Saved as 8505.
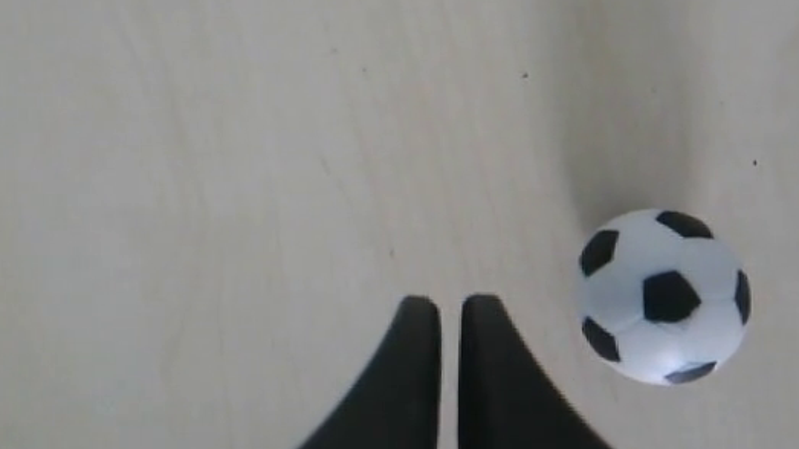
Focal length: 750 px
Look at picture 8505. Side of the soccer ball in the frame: right.
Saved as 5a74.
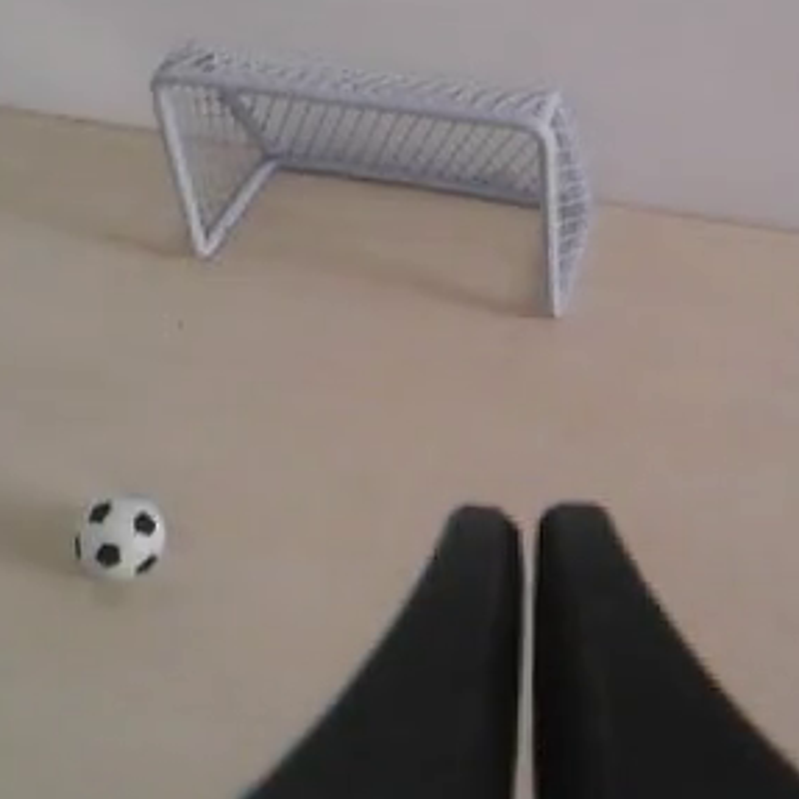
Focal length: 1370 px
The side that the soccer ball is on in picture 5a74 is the left.
